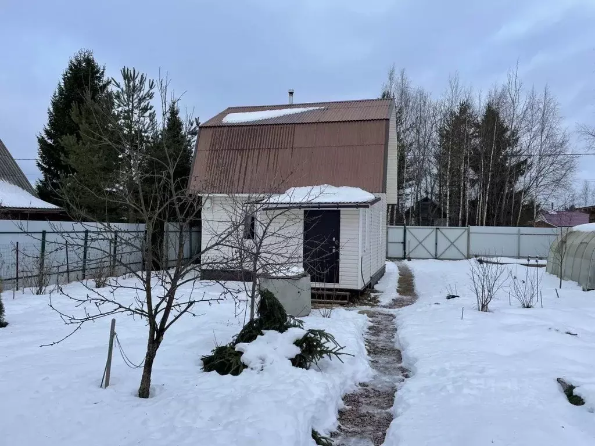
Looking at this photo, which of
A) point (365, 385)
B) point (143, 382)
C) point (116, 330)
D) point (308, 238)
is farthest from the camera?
point (308, 238)

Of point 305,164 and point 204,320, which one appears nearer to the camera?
point 204,320

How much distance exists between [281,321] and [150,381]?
1876 mm

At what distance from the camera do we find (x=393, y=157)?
54.1 ft

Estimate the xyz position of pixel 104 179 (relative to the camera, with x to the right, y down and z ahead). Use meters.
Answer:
(-7.35, -1.65, 15.56)

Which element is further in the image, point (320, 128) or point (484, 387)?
point (320, 128)

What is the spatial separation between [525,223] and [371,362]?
2926cm

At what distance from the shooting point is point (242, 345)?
5.14 metres

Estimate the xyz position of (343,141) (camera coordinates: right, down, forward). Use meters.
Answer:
(1.43, -2.51, 12.62)

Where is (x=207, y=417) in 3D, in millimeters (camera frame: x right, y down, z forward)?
(-838, 1802, 3783)

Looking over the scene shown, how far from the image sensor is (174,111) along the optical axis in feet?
62.1

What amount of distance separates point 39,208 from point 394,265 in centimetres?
1598

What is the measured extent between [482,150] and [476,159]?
1.14m

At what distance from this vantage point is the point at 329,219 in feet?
36.4

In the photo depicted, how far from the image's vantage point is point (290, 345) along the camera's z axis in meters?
5.25

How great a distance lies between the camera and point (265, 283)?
8.16 metres

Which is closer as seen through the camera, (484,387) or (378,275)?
(484,387)

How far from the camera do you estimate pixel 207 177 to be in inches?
513

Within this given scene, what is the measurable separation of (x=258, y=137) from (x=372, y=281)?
595 centimetres

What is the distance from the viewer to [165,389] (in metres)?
4.29

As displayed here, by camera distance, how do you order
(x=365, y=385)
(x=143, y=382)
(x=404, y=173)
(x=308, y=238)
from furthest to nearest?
(x=404, y=173) → (x=308, y=238) → (x=365, y=385) → (x=143, y=382)

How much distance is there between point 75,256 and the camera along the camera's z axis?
12477 millimetres

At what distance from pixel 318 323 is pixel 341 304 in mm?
3032
